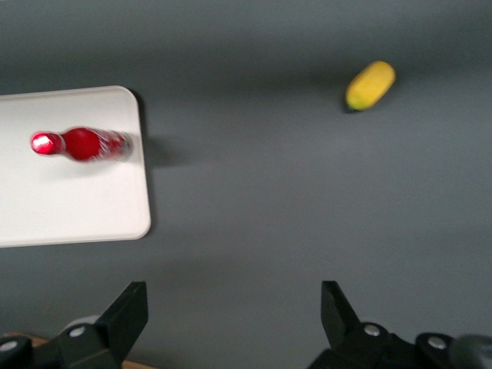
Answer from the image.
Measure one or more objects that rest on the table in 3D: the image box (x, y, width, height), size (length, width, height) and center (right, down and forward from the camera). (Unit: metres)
1. yellow mango: [345, 61, 51, 50], [0.082, 0.050, 0.049], [0.194, -0.157, 0.472] m

